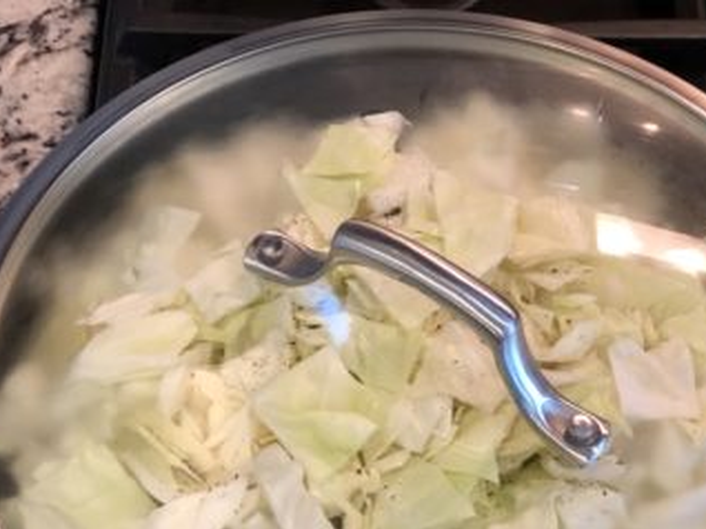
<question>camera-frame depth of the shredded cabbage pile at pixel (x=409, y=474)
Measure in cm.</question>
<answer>59.6 cm, roughly.</answer>
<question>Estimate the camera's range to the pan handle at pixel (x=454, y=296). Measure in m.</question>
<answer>0.559 m.</answer>
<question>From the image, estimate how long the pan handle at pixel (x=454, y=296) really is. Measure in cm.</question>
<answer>around 12.1 cm</answer>
